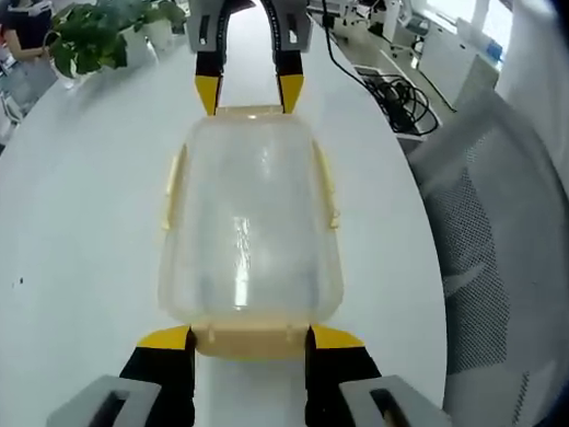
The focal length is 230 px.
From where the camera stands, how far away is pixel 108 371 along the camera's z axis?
0.502 ft

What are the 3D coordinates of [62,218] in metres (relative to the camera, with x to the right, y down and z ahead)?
(-0.346, 0.005, 0.239)

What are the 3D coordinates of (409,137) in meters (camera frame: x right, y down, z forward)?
(0.285, -0.170, 0.449)

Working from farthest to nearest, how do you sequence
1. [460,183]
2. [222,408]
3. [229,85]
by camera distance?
[229,85] > [460,183] > [222,408]

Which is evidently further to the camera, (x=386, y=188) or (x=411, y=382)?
(x=386, y=188)

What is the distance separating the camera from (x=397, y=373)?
0.17 meters

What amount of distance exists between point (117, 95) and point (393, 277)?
2.051 ft

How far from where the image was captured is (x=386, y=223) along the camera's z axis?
0.24 meters

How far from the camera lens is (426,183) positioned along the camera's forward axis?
0.926ft

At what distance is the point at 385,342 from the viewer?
18.2 cm

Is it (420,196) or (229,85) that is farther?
(229,85)

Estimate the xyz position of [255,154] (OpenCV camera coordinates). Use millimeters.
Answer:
(-27, -56, 218)

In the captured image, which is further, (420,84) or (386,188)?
(420,84)

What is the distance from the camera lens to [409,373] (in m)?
0.17

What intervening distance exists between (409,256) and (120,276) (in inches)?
12.57

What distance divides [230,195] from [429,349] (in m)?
0.26

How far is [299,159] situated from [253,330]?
16.2cm

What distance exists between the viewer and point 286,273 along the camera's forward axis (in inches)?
7.04

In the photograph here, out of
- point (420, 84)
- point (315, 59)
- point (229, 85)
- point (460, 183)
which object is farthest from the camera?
point (420, 84)

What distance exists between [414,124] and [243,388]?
0.59 meters

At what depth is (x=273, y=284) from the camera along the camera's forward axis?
174 millimetres

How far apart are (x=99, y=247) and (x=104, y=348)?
0.13 metres

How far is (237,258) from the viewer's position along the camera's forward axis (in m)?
0.18
